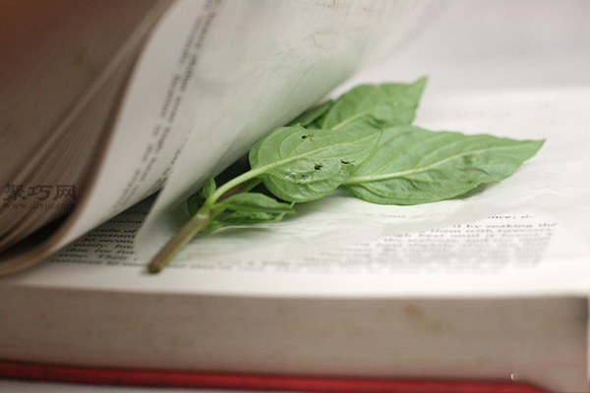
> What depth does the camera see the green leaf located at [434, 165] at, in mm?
Looks like 220 millimeters.
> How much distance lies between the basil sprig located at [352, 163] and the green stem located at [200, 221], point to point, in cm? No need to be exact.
approx 4 centimeters
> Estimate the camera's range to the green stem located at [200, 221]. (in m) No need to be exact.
Close to 0.20 meters.
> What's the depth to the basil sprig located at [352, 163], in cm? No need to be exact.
21 centimeters, roughly.
